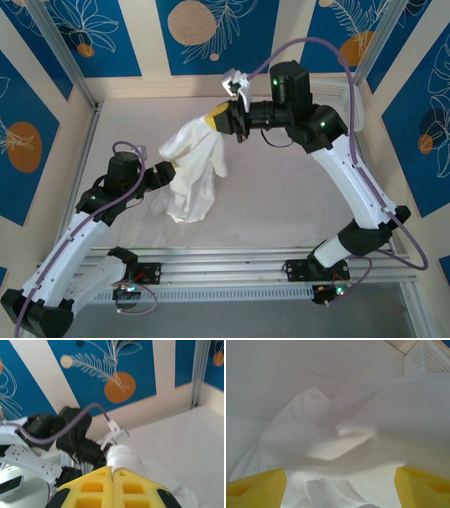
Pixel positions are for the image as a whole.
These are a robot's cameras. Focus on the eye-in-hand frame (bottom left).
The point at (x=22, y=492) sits 26.2 in from the camera.
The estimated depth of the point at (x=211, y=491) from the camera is 18.3 in.
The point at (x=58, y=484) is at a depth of 18.9 in.
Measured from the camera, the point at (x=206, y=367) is 26.4 in away.
